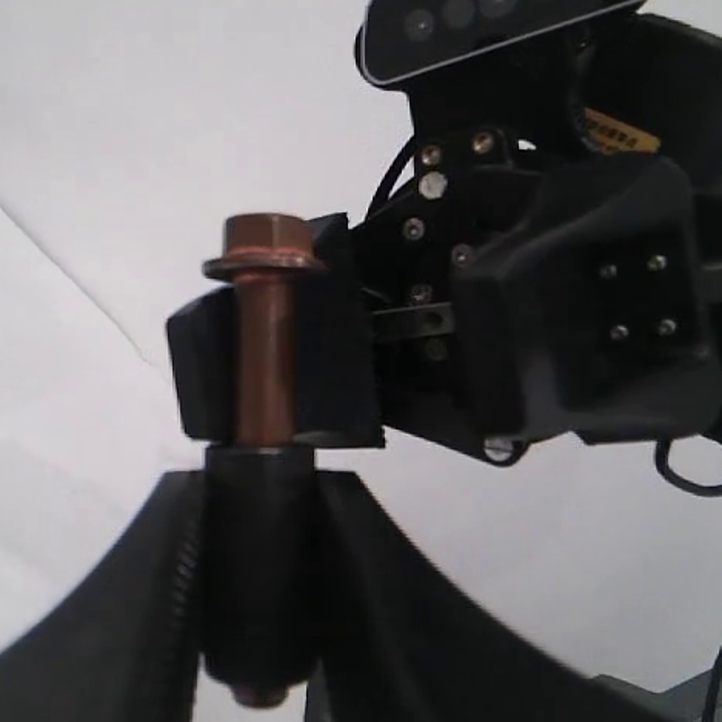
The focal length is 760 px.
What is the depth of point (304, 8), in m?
0.71
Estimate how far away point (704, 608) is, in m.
0.71
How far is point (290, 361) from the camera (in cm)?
11.5
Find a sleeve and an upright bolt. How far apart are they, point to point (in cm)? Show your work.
Sleeve: pixel (256, 576), depth ~ 10.1 cm
Upright bolt: pixel (259, 336), depth ~ 11.4 cm
Offset across the image ~ 3.2 cm
Depth offset = 11.4 - 10.1 = 1.3 cm
Total distance = sqrt(offset across the image**2 + depth offset**2) = sqrt(3.2**2 + 1.3**2) = 3.5 cm
